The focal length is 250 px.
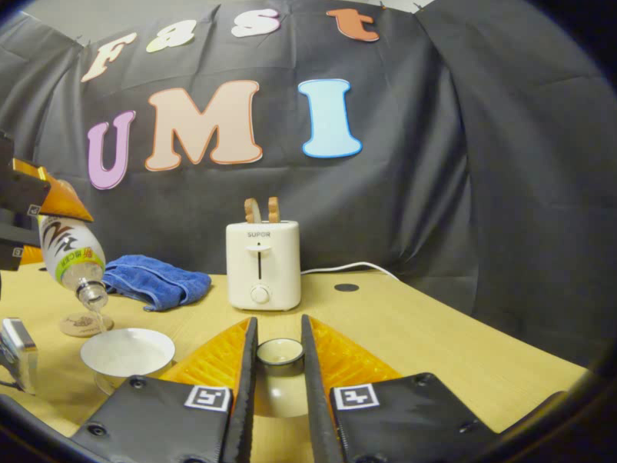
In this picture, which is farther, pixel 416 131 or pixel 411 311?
pixel 416 131

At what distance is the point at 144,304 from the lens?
0.408 meters

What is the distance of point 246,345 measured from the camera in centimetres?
11.1

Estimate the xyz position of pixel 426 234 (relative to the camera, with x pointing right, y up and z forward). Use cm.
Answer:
(37.1, -1.3, 71.3)

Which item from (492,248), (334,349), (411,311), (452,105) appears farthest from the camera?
(452,105)

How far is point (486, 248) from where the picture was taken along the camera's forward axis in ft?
2.087

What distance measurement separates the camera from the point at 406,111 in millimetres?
678

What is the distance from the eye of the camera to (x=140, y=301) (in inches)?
16.52

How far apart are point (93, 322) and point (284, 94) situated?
862 millimetres

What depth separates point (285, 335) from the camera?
342mm

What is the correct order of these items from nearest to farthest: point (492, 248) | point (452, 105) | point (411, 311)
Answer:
point (411, 311) < point (492, 248) < point (452, 105)

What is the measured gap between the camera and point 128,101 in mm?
638

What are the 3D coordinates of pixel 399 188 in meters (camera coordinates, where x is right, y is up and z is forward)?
(0.282, 0.144, 0.706)

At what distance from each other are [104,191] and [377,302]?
0.993 metres

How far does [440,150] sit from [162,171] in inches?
36.32

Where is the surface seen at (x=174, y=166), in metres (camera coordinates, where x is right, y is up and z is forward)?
(-0.428, 0.237, 0.682)

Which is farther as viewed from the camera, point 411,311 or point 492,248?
point 492,248

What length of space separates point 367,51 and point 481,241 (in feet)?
2.840

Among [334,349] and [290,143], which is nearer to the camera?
[334,349]

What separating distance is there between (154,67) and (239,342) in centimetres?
111.4

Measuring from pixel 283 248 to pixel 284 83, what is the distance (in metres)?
0.654

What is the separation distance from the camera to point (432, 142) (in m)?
0.690

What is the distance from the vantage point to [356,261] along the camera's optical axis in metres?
0.740
